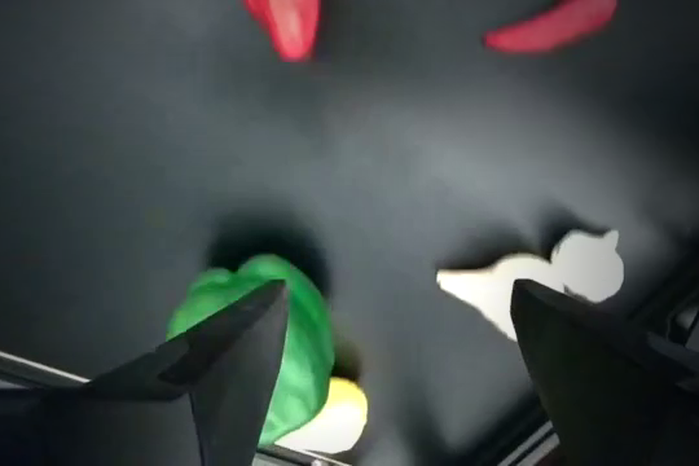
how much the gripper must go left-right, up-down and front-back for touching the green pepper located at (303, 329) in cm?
4.1 centimeters left, 5.3 centimeters down and 6.6 centimeters forward, gripper frame.

